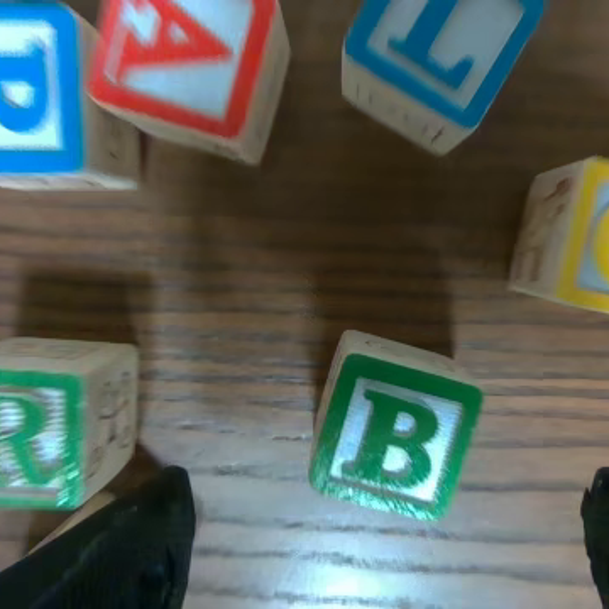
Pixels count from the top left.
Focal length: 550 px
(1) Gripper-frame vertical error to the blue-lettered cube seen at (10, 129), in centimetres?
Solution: 5.7 cm up
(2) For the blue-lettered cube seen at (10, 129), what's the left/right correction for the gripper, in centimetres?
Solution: 6.7 cm left
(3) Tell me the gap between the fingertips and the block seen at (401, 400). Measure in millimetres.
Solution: 22 mm
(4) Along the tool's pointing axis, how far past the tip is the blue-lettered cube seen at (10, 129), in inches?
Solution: 1.3 in
